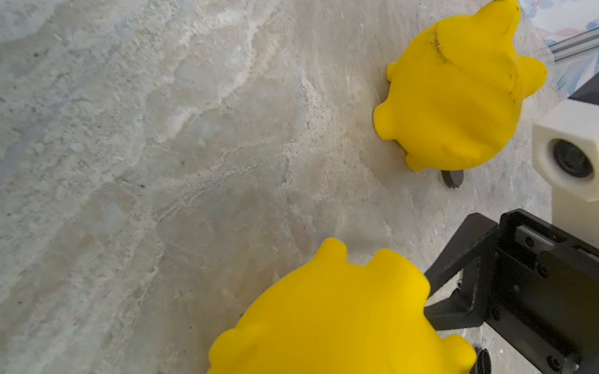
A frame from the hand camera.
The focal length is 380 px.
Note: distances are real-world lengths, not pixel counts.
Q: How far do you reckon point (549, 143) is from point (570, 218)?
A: 52 mm
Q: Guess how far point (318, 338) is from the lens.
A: 137 mm
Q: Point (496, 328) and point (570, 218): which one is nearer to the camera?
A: point (570, 218)
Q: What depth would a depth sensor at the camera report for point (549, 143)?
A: 143 mm
